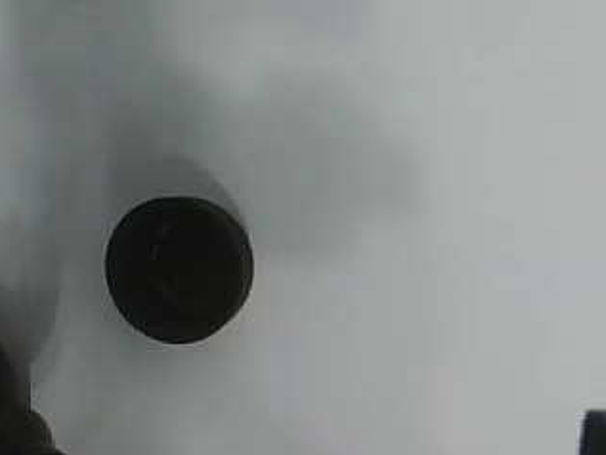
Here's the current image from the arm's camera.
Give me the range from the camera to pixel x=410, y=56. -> 12.6 inches.
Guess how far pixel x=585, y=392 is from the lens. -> 12.4 inches.
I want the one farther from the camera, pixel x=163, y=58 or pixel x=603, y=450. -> Pixel x=163, y=58.
